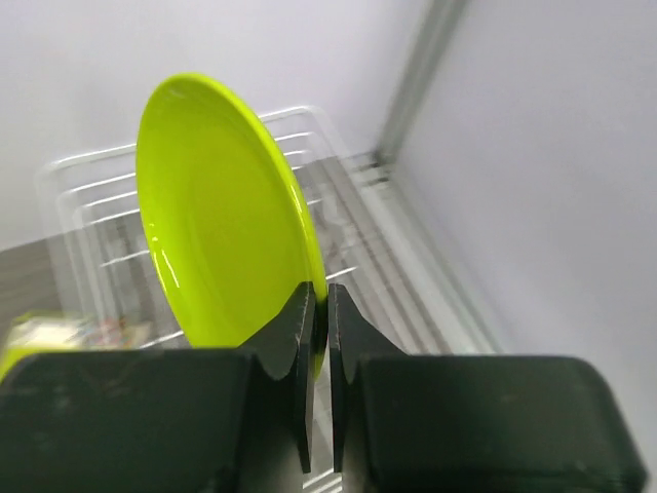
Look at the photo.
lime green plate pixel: 221,216
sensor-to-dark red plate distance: Not found
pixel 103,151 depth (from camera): 419 mm
